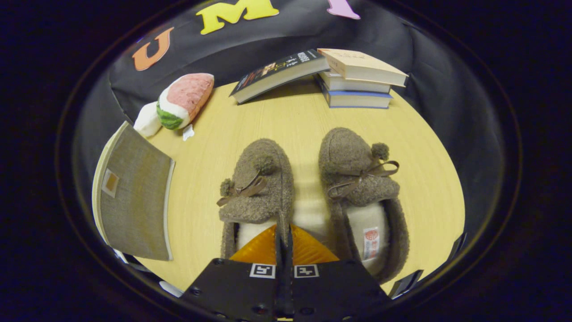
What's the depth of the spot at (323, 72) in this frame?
26.2 centimeters

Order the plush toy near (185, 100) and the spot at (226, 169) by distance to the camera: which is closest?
the spot at (226, 169)

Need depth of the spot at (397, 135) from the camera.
22.8 centimeters

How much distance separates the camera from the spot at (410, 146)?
20.9 centimeters

